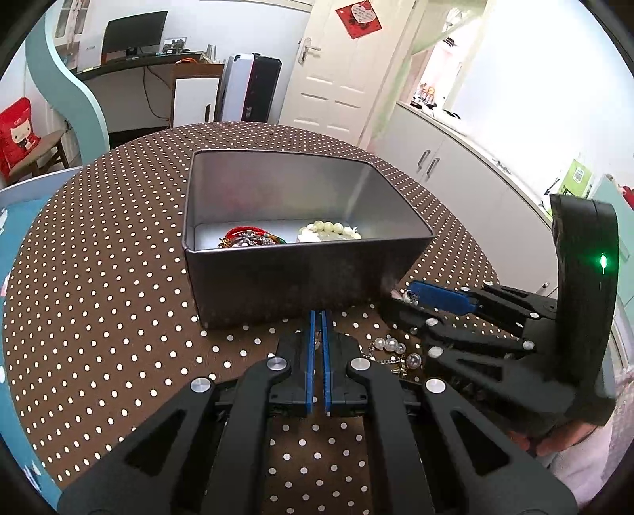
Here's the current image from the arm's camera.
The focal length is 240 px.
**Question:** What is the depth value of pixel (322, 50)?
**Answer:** Roughly 146.1 cm

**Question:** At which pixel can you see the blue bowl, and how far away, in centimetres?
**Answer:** Blue bowl not found

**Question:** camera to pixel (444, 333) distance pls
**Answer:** Roughly 11.3 cm

